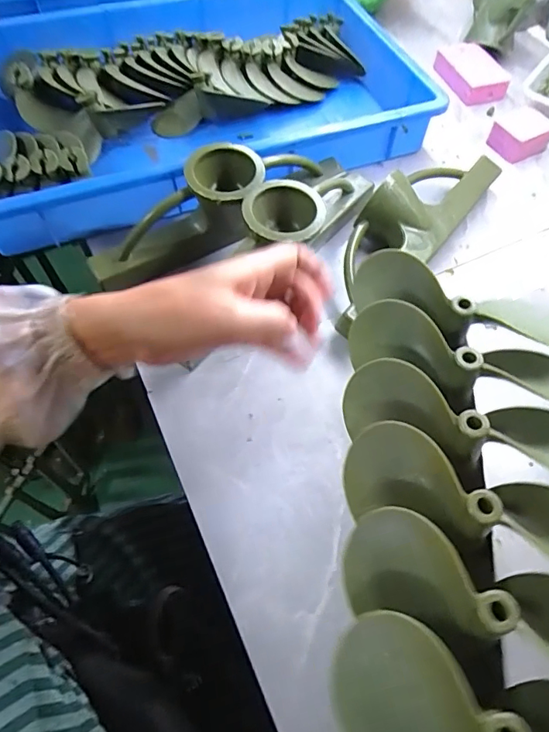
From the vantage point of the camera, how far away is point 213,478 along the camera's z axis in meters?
0.421

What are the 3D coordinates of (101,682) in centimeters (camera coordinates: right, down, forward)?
(-13.0, 23.9, 39.2)

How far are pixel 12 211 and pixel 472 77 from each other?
0.694m

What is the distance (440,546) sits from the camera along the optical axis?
0.253 metres

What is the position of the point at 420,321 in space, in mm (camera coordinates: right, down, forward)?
(101, -31, 325)

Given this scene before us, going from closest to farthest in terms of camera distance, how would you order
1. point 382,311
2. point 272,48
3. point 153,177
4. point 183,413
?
point 382,311
point 183,413
point 153,177
point 272,48

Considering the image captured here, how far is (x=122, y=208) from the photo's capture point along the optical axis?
53.6cm

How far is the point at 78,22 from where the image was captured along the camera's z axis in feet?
2.255

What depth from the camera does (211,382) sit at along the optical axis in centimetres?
46.9

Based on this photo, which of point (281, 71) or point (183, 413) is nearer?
point (183, 413)

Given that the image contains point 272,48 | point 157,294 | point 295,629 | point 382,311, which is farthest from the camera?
point 272,48

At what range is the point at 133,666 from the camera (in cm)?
40.6

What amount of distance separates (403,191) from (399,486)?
338 mm

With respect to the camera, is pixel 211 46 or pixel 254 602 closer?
pixel 254 602

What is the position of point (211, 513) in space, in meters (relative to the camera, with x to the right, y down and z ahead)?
(-0.049, 0.118, 0.405)

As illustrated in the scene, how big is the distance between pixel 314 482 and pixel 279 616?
10.3cm

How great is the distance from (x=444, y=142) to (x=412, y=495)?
1.826 feet

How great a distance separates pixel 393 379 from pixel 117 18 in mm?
689

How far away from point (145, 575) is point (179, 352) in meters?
0.280

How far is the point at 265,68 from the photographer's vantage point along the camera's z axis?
0.662m

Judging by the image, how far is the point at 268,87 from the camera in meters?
0.662

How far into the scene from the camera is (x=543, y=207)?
1.918 feet

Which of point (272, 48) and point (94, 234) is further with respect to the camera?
point (272, 48)
